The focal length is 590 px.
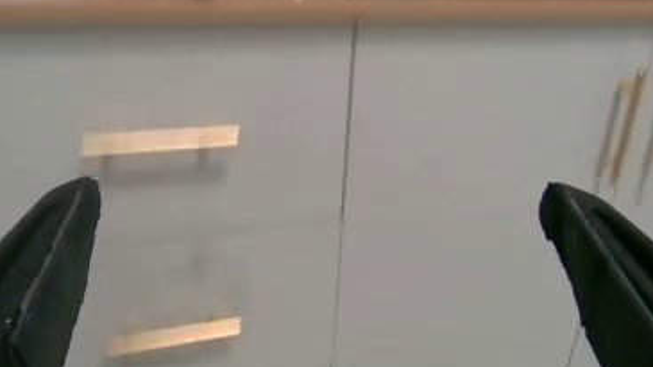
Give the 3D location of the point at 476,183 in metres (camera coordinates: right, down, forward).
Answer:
(0.191, 0.001, 0.776)

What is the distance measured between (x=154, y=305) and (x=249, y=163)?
7.78 inches

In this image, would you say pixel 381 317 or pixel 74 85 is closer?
pixel 74 85

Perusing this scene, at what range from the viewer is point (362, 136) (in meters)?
0.688

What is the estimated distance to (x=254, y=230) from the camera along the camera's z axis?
67.5cm

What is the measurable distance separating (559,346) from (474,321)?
0.197 m

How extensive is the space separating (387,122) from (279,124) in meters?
0.131

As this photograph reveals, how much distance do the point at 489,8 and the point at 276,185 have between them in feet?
1.013

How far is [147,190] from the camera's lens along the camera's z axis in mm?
609

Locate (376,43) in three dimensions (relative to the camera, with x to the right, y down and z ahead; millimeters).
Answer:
(52, -151, 654)

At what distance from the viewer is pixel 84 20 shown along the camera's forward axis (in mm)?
526

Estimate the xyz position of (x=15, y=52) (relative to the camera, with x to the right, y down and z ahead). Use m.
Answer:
(-0.282, -0.118, 0.516)

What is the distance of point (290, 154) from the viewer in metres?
0.661

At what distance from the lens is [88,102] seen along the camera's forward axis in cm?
55.6

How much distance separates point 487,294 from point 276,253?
342mm

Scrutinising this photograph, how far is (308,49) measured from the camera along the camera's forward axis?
627mm

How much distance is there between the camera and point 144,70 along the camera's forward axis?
1.858 ft

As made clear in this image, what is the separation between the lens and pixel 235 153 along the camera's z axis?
0.634 m

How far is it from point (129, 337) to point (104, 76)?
30.2 cm

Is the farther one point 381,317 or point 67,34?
point 381,317
